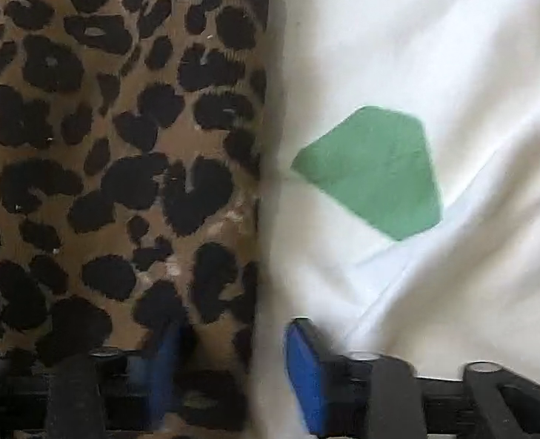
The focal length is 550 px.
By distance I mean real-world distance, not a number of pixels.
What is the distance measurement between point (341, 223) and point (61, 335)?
0.099m

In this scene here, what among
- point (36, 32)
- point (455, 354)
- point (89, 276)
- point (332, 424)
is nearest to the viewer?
point (332, 424)

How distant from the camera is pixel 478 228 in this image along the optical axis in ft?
0.524

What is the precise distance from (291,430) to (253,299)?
1.61 inches

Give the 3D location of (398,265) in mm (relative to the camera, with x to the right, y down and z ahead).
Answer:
(39, 14, 165)

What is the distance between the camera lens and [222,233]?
164mm

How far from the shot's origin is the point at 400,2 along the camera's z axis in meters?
0.199

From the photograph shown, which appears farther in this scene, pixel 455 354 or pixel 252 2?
pixel 252 2

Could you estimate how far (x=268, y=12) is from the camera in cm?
21.6

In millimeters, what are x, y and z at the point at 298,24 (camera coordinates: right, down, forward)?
(12, -77, 209)

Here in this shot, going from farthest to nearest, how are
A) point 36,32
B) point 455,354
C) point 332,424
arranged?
1. point 36,32
2. point 455,354
3. point 332,424

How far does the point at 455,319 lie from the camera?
0.508 ft

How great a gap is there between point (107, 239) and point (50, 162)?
0.120ft

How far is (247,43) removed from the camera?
18.5 centimetres

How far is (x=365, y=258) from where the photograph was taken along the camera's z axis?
170mm

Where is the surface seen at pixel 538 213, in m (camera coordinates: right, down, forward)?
(0.084, -0.001, 0.159)

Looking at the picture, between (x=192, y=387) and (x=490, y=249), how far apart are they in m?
0.097

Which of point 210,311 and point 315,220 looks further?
point 315,220

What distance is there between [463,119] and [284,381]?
103 mm

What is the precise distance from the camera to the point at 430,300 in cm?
15.7

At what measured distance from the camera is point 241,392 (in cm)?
15.3

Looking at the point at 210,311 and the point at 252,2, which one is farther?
the point at 252,2

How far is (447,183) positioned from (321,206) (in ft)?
0.137
